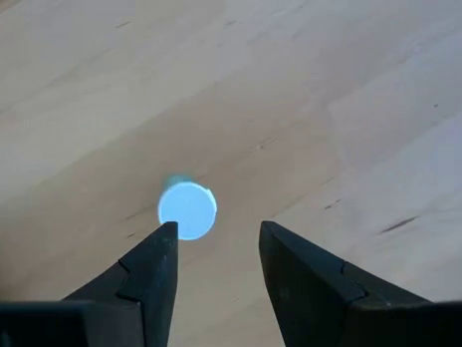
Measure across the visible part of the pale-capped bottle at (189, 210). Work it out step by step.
Physical size ≈ 2.8 cm
Edges: (160, 196), (214, 223)
Apparent size = sqrt((214 - 160)^2 + (223 - 196)^2) = 60 px
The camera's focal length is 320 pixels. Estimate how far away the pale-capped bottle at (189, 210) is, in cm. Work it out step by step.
Depth = focal length * physical size / apparent size = 320 * 2.8 / 60 = 14.9 cm
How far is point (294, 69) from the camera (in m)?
0.202
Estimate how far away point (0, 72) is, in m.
0.190
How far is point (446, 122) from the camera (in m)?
0.213
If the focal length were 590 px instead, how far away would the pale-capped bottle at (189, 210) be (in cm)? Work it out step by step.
Depth = focal length * physical size / apparent size = 590 * 2.8 / 60 = 27.5 cm
